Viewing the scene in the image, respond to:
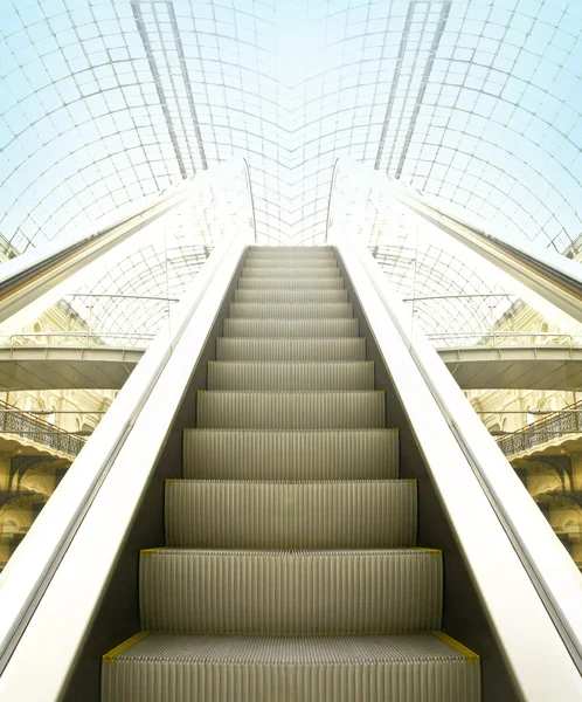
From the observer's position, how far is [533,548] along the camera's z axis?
87.2 inches

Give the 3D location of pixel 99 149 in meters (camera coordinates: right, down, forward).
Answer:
(-11.97, -12.63, 41.06)

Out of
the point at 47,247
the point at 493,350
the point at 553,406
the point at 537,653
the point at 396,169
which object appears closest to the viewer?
the point at 537,653

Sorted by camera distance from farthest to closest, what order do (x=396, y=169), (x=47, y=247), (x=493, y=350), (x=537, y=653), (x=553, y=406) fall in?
(x=396, y=169)
(x=553, y=406)
(x=493, y=350)
(x=47, y=247)
(x=537, y=653)

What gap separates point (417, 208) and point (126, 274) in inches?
1739

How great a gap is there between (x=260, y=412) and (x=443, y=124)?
130 feet

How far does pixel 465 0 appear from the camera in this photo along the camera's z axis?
3161 cm

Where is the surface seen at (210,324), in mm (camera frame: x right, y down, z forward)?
(-615, -202, 5031)

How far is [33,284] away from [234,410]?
1.96m

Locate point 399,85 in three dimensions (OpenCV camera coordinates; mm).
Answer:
(6300, -15425, 38188)

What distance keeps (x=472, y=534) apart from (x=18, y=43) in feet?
122

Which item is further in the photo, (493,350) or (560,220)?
(560,220)

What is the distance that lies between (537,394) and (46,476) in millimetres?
26789

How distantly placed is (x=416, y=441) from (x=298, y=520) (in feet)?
2.43

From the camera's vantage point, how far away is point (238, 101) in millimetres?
40875

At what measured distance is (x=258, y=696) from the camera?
238cm

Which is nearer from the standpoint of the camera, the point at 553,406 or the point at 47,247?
the point at 47,247

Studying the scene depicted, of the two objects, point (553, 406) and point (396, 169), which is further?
point (396, 169)

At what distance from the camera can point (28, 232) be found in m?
39.5

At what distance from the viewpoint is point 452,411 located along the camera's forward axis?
312 cm

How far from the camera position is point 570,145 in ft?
114

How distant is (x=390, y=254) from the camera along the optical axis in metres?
46.1

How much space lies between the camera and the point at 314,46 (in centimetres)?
3672
